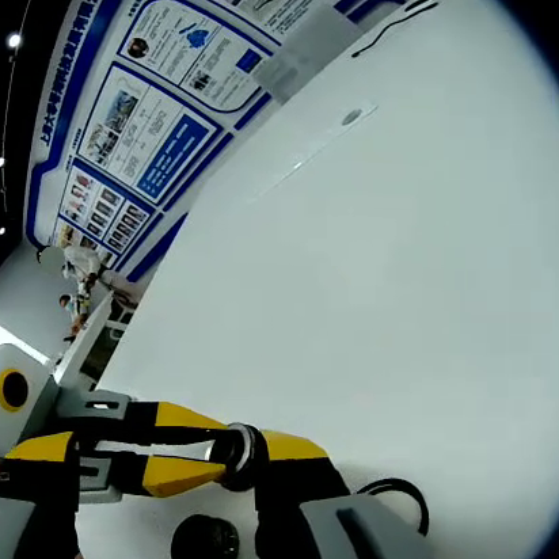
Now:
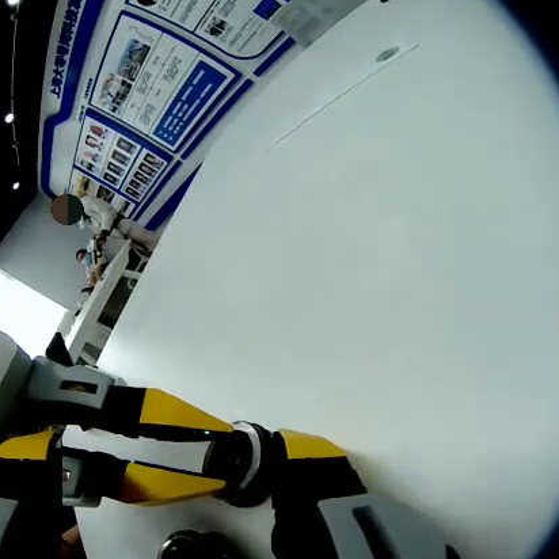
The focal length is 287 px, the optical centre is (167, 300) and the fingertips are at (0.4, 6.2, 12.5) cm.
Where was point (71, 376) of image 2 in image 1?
[94, 397]
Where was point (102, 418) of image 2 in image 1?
[123, 426]
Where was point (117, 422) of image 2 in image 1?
[135, 429]
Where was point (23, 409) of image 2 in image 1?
[53, 425]
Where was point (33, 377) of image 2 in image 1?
[60, 400]
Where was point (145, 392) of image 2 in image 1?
[158, 405]
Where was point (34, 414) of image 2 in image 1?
[62, 429]
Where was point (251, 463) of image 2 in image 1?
[243, 453]
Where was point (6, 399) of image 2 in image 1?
[39, 415]
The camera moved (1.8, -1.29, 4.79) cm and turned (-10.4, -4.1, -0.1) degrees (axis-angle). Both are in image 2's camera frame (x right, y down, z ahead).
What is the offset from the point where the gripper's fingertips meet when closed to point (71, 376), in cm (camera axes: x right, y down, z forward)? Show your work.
In image 1: (94, 397)
Lens distortion: small
Without the rotation = (94, 397) rotated by (10.4, 4.1, 0.1) degrees = (118, 341)
Disparity in x = 118 − 71 = 47 px
Pixels from centre = 118 − 167 = -49 px
Depth = (focal length × move right − pixels from centre × move ahead) ÷ disparity = (287 × 1.8 − (-49) × 4.79) ÷ 47 = (516.6 − (-234.71)) ÷ 47 = 751.31 ÷ 47 = 16.0 cm
Right of the camera ≈ -5.7 cm
Down from the camera ≈ 4.5 cm
From the fingertips = (right, down, depth) − fingertips = (-5.7, 4.5, 16.0) − (0.4, 6.2, 12.5) = (-6.1, -1.7, 3.5) cm
Would the fingertips close on that exact spot? no
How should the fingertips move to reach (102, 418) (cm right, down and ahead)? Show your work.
In image 1: (123, 426)
Lens distortion: small
Without the rotation = (123, 426) rotated by (10.4, 4.1, 0.1) degrees = (146, 367)
Disparity in y = 367 − 418 = -51 px
Pixels from centre = 367 − 300 = 67 px
Depth = (focal length × move down − pixels from centre × move ahead) ÷ disparity = (287 × (-1.29) − 67 × 4.79) ÷ (-51) = (-370.23 − 320.93) ÷ (-51) = -691.16 ÷ (-51) = 13.6 cm
Right of the camera ≈ -3.3 cm
Down from the camera ≈ 6.0 cm
From the fingertips = (right, down, depth) − fingertips = (-3.3, 6.0, 13.6) − (0.4, 6.2, 12.5) = (-3.7, -0.2, 1.1) cm
Would the fingertips close on that exact spot? maybe
